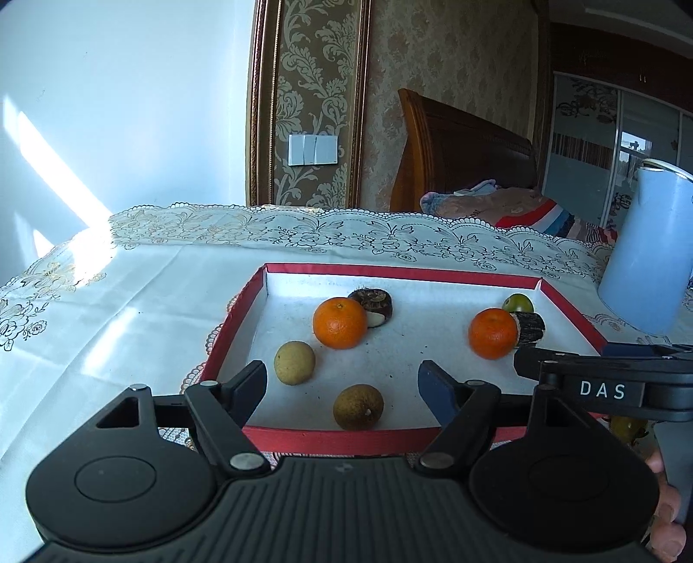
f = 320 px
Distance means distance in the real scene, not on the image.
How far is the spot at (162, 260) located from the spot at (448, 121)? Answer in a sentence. The 3D distance between the spot at (162, 260) and the spot at (448, 121) comes to 1.286 metres.
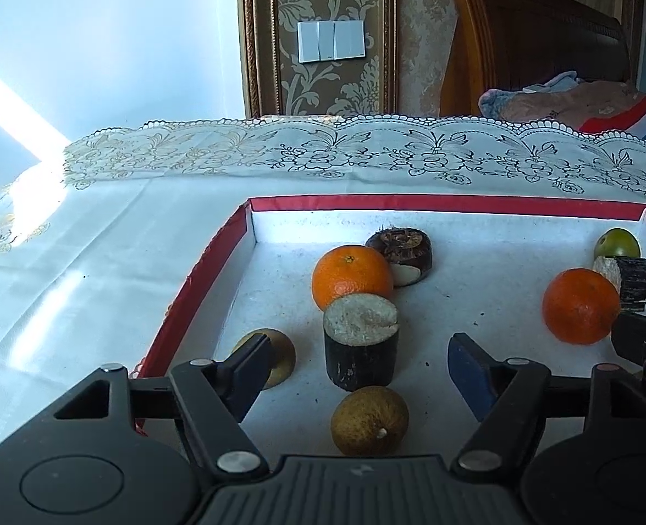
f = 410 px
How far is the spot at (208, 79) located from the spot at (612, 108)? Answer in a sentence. The 3D distance between the spot at (208, 79) and the spot at (612, 108) comes to 1.286 metres.
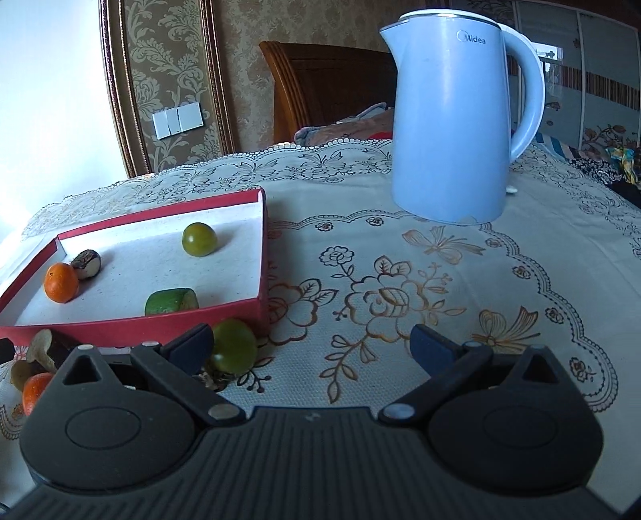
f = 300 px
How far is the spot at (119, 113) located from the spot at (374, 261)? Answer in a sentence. The 3D distance between the spot at (119, 113) and the spot at (374, 261) comes to 0.877 metres.
